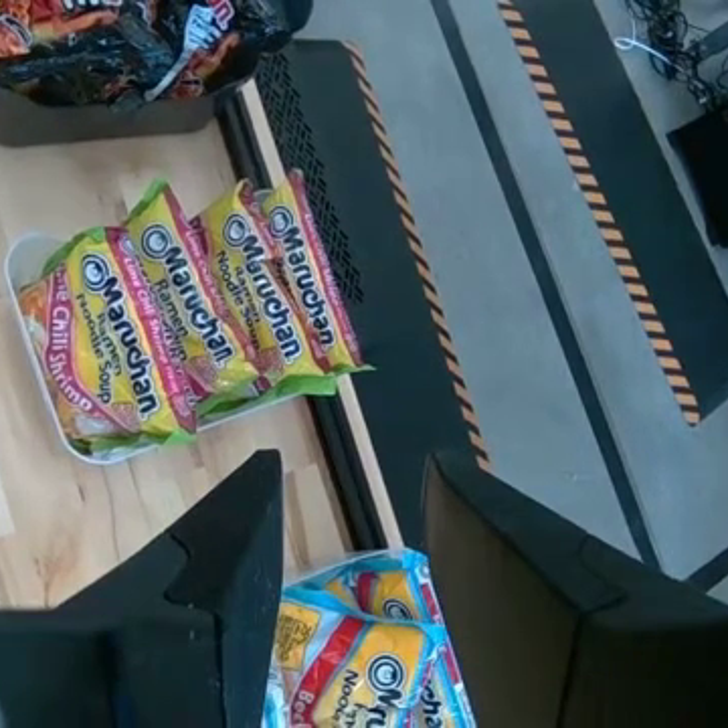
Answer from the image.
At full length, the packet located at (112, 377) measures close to 4.7 in.
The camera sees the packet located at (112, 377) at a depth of 14.3 in.
